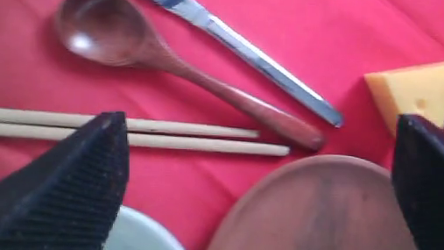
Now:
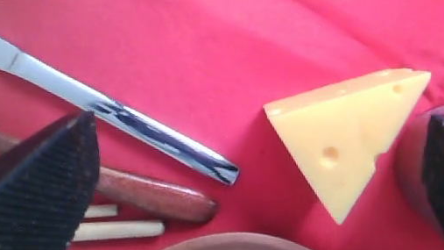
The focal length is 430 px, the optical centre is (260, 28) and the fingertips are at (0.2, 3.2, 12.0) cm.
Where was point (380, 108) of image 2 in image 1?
out of view
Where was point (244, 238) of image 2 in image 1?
[348, 160]
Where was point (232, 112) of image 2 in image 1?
[341, 76]
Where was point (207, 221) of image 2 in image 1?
[318, 150]
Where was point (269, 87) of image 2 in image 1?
[368, 62]
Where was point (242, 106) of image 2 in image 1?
[348, 73]
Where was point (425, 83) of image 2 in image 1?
out of view
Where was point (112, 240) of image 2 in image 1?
[252, 155]
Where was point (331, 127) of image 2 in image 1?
[422, 87]
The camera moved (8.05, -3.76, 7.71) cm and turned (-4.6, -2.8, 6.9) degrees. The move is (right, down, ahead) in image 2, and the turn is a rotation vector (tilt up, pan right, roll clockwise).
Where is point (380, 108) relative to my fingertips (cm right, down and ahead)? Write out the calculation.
Match in image 1: out of view, so can't triangulate
Estimated depth: about 17.6 cm
Right of the camera = (x - centre x) * depth / focal length = (380 - 260) * 17.6 / 430 = 4.9 cm
Down from the camera = (y - centre y) * depth / focal length = (108 - 28) * 17.6 / 430 = 3.3 cm
Offset = (right, down, depth) - fingertips = (4.9, 3.3, 17.6) - (0.2, 3.2, 12.0) = (4.7, 0.1, 5.6) cm
Would the fingertips close on that exact spot? no
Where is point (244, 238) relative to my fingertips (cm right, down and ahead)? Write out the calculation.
Match in image 1: (348, 160)
Lens distortion: small
Without the rotation = (348, 160) rotated by (4.6, 2.8, -6.9) degrees = (381, 112)
Shift in x = 381 - 244 = 137 px
Pixels from centre = 381 - 260 = 121 px
Depth = (focal length * move right - pixels from centre * move ahead) / shift = (430 * 8.05 - 121 * 7.71) / 137 = (3461.5 - 932.91) / 137 = 2528.59 / 137 = 18.5 cm
Right of the camera = (x - centre x) * depth / focal length = (244 - 260) * 18.5 / 430 = -0.7 cm
Down from the camera = (y - centre y) * depth / focal length = (238 - 28) * 18.5 / 430 = 9.0 cm
Offset = (right, down, depth) - fingertips = (-0.7, 9.0, 18.5) - (0.2, 3.2, 12.0) = (-0.9, 5.8, 6.5) cm
Would the fingertips close on that exact spot? no
